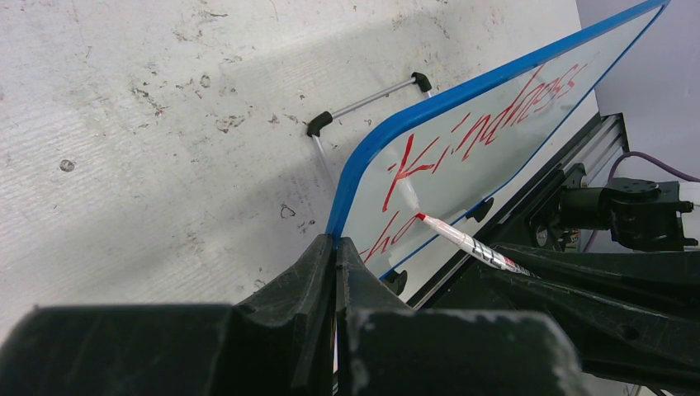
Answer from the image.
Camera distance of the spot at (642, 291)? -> 8.3 inches.
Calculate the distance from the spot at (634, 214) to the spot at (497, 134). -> About 13.9 inches apart.
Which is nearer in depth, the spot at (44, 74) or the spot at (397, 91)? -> The spot at (44, 74) is closest.
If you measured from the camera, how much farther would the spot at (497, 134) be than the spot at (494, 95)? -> Roughly 2.1 inches farther from the camera.
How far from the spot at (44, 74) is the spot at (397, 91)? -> Roughly 10.7 inches.
